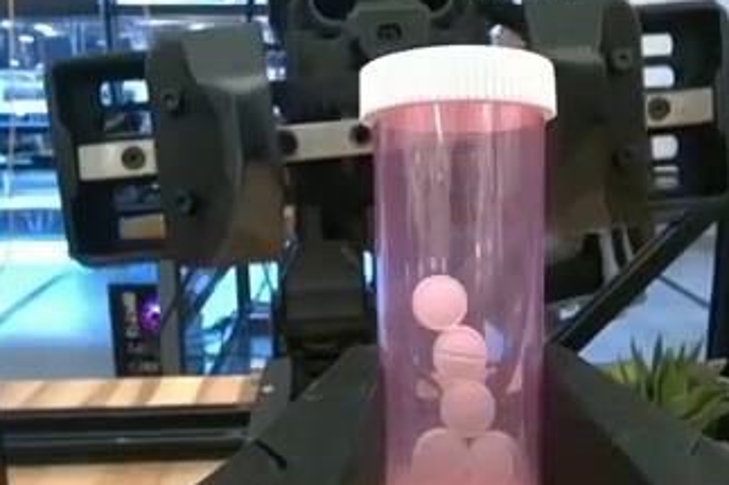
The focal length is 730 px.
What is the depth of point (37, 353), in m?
2.987
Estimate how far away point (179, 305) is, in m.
1.937
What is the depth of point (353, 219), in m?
0.207
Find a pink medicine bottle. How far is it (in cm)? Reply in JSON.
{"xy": [459, 100], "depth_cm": 8.5}
